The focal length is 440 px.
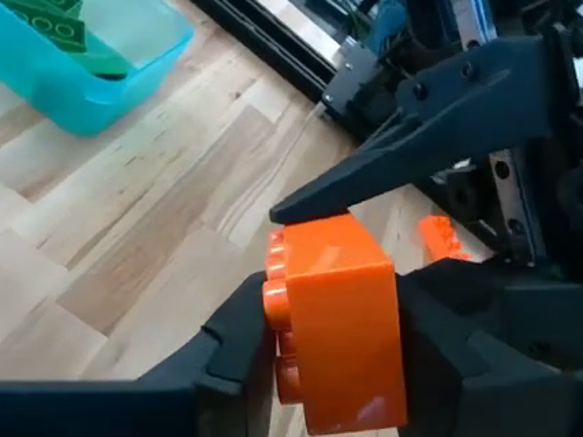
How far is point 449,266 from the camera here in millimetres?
155

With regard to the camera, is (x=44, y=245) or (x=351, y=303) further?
(x=44, y=245)

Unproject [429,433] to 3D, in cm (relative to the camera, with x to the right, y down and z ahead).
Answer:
(2.4, 3.8, 7.8)

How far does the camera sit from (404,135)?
141 millimetres

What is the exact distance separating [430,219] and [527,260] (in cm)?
37.7

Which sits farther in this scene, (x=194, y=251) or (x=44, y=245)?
(x=194, y=251)

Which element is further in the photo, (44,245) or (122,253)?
(122,253)

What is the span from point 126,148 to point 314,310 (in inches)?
12.19

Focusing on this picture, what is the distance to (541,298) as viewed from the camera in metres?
0.127

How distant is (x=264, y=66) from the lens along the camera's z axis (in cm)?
52.0

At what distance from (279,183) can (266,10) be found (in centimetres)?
26.8

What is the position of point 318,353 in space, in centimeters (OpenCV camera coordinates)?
(0.5, 2.5, 8.1)

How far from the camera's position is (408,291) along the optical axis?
0.309 feet

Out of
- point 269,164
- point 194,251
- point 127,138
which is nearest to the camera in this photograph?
point 194,251

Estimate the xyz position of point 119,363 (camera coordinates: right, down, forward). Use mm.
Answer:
(-103, 87, 262)

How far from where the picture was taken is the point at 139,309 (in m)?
0.287

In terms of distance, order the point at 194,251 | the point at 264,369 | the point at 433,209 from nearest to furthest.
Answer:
the point at 264,369 < the point at 194,251 < the point at 433,209

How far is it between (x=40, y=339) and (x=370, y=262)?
23.5 centimetres

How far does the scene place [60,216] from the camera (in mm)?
290

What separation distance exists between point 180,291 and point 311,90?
0.317 meters

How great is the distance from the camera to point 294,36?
0.560m

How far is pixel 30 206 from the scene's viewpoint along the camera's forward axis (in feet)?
0.927

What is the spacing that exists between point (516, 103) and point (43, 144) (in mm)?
303
